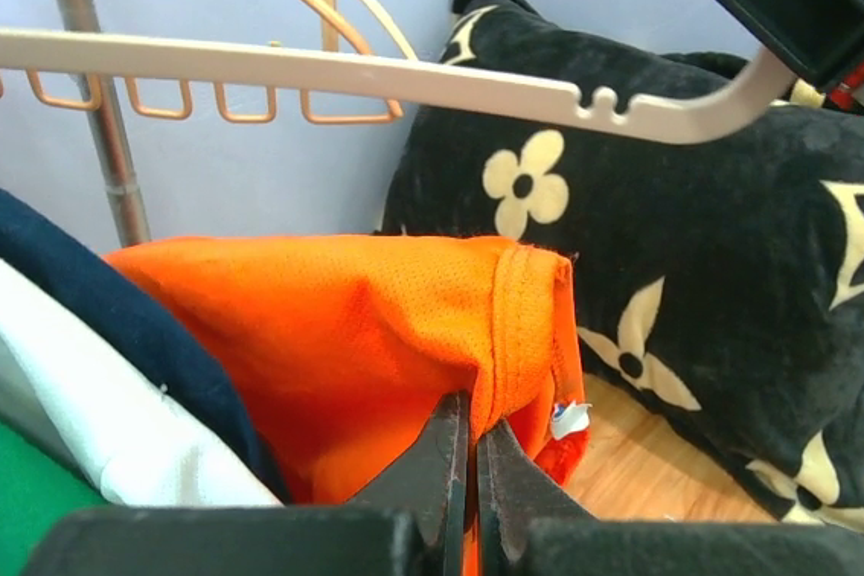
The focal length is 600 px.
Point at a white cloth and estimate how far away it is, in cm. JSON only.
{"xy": [55, 380], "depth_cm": 13.6}
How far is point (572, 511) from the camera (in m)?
0.080
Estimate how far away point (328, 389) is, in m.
0.157
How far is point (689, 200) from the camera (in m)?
0.525
